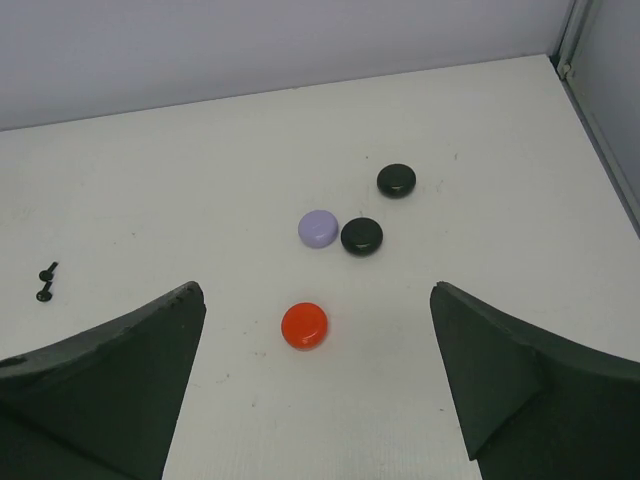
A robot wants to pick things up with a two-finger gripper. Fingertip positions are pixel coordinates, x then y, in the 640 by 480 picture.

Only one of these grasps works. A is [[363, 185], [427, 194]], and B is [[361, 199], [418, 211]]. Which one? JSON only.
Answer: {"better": "A", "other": "misses"}

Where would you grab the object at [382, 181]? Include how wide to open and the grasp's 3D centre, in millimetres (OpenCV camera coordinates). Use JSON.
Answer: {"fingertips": [[368, 185], [424, 182]], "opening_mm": 70, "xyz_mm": [95, -75, 497]}

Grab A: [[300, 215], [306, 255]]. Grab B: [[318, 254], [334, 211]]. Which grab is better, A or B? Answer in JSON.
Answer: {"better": "B", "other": "slips"}

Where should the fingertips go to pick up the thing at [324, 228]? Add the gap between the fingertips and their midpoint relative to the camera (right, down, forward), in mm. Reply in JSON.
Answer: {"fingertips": [[307, 252], [332, 210]], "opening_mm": 67, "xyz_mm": [-2, -14, 480]}

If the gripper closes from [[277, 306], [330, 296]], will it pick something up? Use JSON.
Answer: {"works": false, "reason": "slips"}

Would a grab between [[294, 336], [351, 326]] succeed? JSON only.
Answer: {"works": false, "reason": "finger_hits_object"}

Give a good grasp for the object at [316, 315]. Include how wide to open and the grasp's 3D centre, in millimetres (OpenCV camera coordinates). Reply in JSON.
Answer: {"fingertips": [[277, 346], [334, 310]], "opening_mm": 70, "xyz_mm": [-16, 90, 411]}

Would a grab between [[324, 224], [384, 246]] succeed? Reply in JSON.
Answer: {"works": false, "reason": "blocked"}

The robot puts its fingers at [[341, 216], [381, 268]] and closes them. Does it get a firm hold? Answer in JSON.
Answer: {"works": true}

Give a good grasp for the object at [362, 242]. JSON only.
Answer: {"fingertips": [[333, 244], [391, 234]]}

